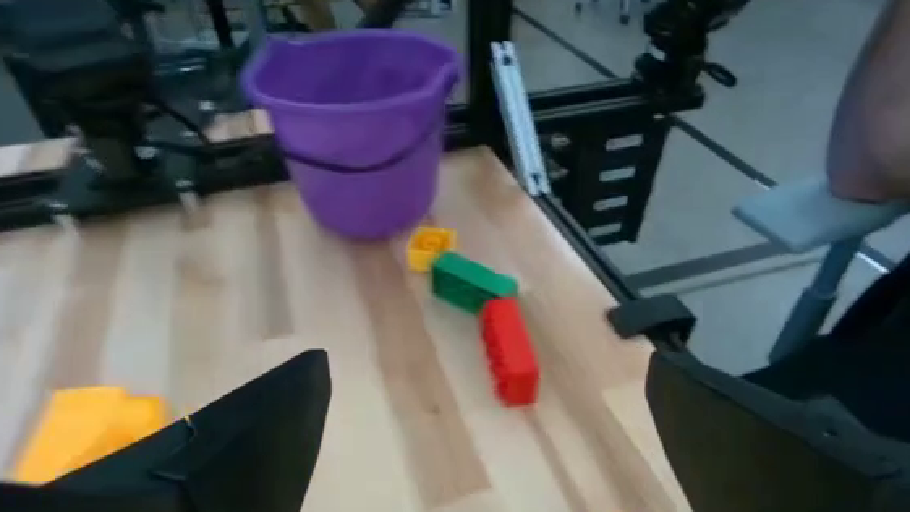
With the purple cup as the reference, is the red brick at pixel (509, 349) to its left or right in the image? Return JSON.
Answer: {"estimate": "right"}
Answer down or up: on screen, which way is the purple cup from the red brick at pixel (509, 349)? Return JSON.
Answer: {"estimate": "up"}
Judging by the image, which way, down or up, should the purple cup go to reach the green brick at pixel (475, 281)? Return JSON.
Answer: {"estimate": "down"}
